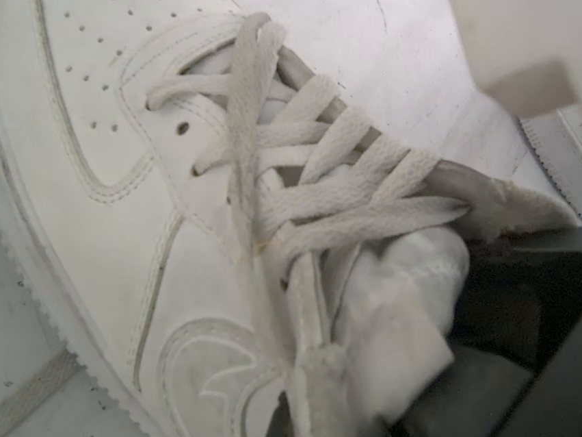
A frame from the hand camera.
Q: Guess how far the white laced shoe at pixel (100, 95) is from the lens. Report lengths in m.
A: 0.130
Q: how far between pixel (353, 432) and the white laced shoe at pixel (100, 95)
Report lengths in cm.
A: 10.5
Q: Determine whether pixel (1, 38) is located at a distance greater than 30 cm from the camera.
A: No
